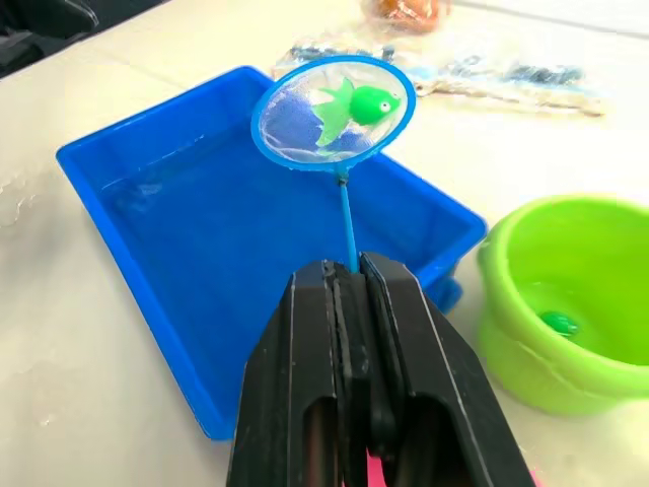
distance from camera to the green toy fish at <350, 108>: 0.185 m
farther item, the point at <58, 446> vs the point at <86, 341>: the point at <86, 341>
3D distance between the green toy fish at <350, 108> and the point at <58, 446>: 0.275 m
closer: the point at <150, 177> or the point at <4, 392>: the point at <4, 392>
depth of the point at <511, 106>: 0.462 m
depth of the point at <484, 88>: 0.476 m
